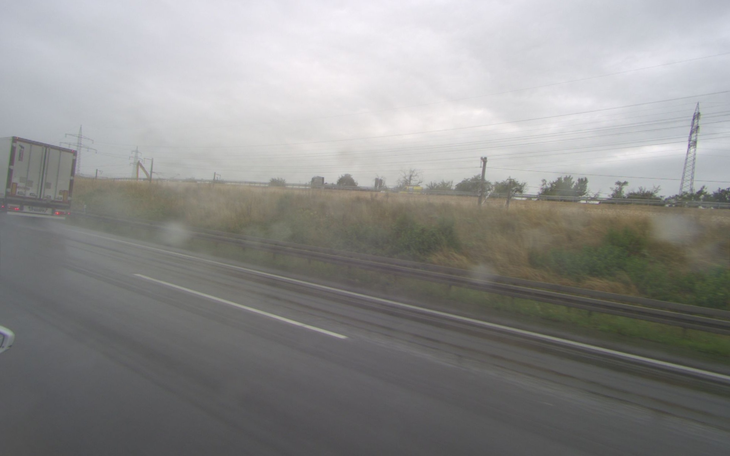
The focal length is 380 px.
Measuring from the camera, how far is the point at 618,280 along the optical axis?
41.8 ft

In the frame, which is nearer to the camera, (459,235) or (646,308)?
(646,308)

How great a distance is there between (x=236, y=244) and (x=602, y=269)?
1485 cm

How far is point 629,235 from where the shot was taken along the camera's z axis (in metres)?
13.8

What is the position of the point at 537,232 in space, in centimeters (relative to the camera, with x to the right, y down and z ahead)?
(747, -25, 1641)

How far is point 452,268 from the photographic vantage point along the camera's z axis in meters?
15.2

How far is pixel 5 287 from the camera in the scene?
17215 millimetres

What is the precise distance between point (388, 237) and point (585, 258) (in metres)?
8.22

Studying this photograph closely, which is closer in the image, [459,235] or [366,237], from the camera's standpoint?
[459,235]

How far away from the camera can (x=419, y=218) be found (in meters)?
20.0

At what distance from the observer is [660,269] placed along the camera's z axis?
12594 mm

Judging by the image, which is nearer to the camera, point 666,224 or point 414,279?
point 414,279

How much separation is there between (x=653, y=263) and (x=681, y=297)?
230cm

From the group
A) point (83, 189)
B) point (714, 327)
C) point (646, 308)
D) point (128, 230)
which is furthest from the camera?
point (128, 230)

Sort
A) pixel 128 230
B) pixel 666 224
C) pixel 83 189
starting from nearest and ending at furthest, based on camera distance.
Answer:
pixel 666 224 < pixel 83 189 < pixel 128 230

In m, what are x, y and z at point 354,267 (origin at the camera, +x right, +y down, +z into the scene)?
(-0.46, 1.07, 14.24)

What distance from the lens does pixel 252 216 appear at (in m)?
23.9

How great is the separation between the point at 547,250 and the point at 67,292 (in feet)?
70.2

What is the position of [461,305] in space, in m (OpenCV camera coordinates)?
(2.92, 2.00, 11.52)

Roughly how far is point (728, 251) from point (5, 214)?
29861 millimetres

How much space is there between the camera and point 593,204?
59487 millimetres

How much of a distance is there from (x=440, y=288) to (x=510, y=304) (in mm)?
2250

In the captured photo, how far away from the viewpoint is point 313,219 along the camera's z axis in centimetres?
2162
